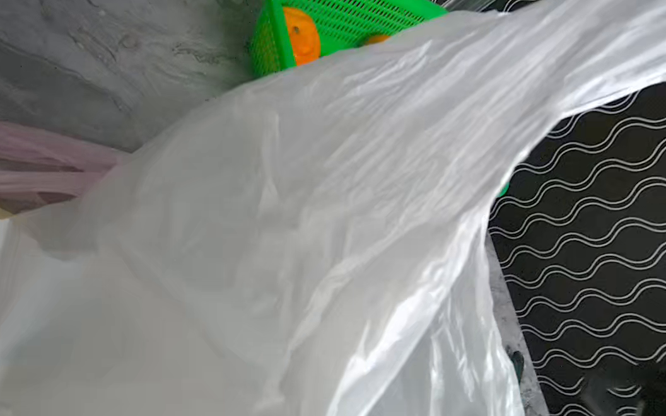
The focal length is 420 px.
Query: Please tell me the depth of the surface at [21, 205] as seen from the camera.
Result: 0.290m
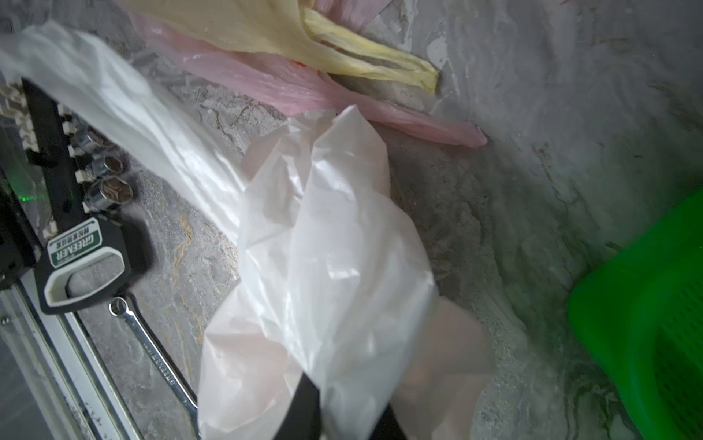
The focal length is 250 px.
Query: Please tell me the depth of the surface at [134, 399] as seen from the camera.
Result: 0.272m
